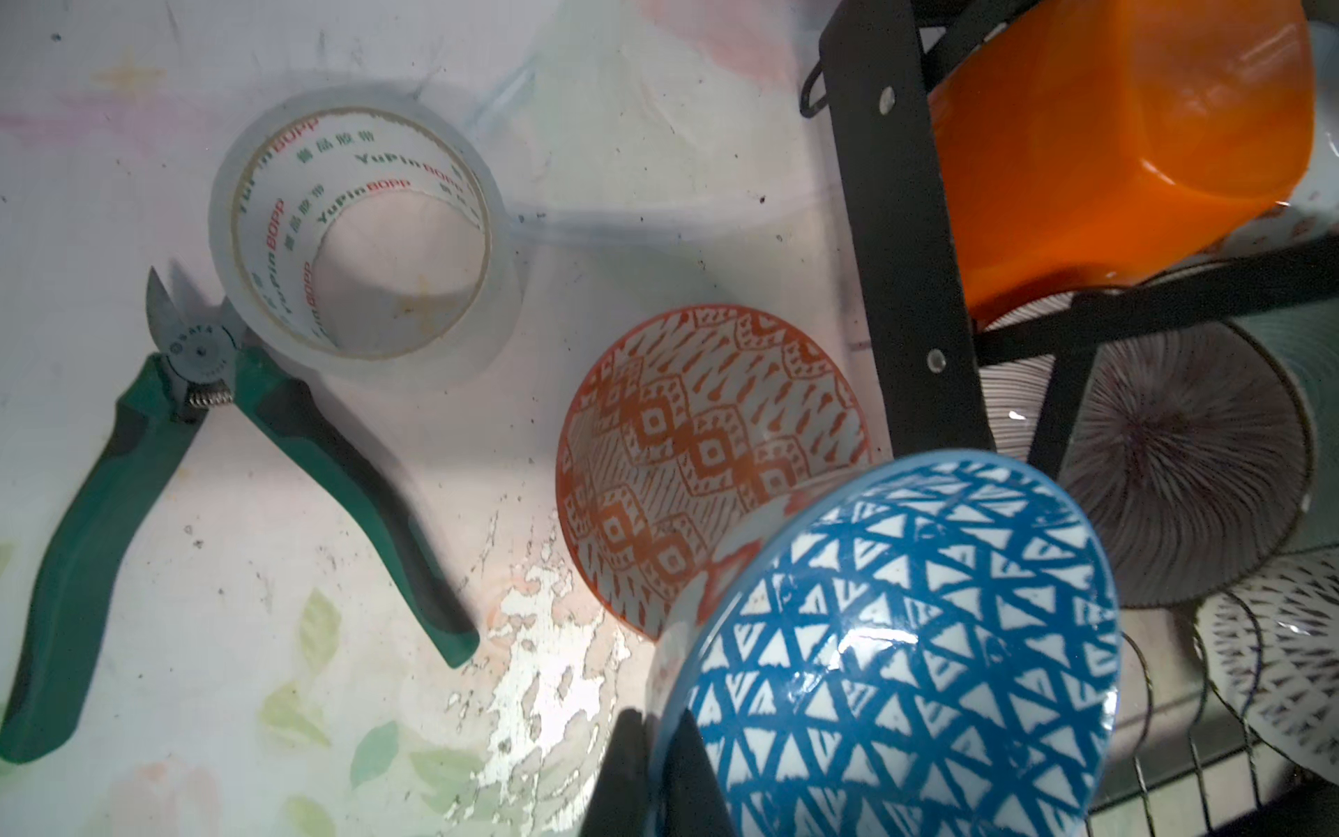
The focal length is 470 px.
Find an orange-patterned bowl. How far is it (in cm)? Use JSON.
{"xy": [697, 464], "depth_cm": 21.6}
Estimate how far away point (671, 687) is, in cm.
7.6
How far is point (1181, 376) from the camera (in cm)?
17.8
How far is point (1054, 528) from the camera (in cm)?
10.3
